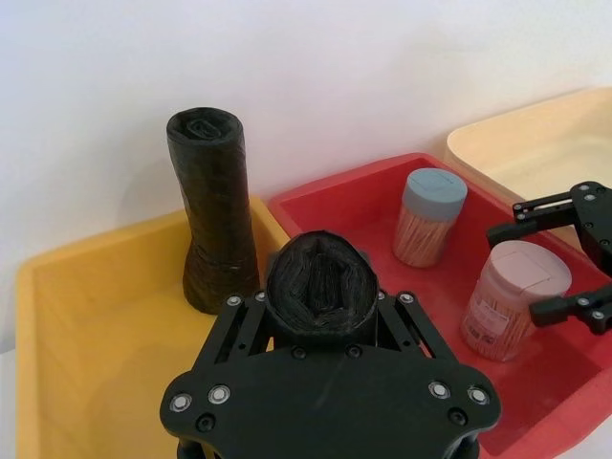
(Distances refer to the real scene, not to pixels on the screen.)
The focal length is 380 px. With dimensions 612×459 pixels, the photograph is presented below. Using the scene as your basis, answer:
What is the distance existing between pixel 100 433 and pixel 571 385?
1.067 ft

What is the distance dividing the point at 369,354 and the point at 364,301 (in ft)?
0.066

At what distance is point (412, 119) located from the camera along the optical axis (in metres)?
0.386

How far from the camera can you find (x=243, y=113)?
11.08 inches

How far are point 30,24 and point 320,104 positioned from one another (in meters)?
0.197

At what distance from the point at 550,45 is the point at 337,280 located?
0.465 metres

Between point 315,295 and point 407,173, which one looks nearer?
point 315,295

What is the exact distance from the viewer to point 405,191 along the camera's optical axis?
32.8cm

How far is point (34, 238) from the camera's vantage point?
0.870 ft

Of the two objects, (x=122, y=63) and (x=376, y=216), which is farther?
(x=376, y=216)

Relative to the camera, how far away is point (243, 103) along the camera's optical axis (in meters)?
0.276

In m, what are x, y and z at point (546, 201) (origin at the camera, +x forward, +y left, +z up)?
(0.253, -0.163, 0.020)

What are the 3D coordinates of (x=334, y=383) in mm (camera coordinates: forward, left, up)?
(118, -9, -48)

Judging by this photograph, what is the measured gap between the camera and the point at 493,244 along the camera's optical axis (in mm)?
269

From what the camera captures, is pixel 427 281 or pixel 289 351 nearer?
pixel 289 351

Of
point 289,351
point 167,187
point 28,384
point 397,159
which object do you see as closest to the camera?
point 289,351

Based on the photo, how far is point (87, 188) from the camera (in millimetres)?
262

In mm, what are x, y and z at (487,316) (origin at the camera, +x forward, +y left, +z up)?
(262, -127, -60)

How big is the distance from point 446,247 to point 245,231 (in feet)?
0.647

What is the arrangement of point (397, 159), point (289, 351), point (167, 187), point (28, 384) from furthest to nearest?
point (397, 159), point (167, 187), point (28, 384), point (289, 351)

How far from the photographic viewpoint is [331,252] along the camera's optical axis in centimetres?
15.1

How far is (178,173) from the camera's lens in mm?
231

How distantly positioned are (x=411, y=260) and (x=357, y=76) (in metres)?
0.173
